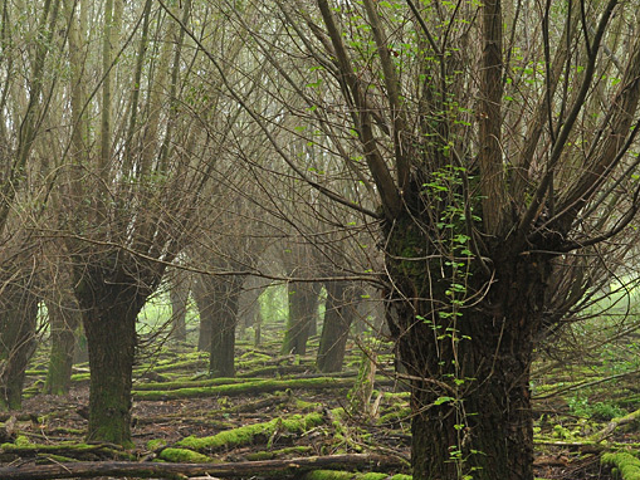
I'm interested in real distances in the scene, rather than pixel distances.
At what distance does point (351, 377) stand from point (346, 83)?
11302 mm

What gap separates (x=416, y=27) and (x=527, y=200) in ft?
3.49

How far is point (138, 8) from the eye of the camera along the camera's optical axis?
10997 millimetres

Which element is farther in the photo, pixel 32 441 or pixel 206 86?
pixel 32 441

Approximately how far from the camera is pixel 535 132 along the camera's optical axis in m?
4.27

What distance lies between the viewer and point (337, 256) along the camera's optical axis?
592 cm

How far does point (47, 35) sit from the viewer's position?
328 inches

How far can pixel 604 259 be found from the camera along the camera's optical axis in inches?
218

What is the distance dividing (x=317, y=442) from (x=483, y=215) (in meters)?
6.32

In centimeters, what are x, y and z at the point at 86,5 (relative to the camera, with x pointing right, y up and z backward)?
(-264, 265, -1027)

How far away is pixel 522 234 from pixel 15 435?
26.2ft

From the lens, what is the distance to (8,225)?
9075 millimetres

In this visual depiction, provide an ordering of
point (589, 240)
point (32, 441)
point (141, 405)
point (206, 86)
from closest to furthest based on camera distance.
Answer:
point (589, 240), point (206, 86), point (32, 441), point (141, 405)

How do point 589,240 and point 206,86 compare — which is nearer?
point 589,240

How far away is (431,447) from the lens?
15.0 feet

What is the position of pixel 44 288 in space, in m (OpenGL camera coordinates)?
(-2.84, -0.50, -9.36)

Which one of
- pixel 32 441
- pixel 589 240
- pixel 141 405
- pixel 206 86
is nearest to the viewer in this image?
pixel 589 240

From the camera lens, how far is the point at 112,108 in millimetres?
9877

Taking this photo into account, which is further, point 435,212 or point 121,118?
point 121,118

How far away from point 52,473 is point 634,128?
6471 mm

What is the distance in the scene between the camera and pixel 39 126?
843 cm

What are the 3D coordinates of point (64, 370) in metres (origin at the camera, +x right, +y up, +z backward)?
(-4.17, -2.14, -14.76)

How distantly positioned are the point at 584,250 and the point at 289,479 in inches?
182
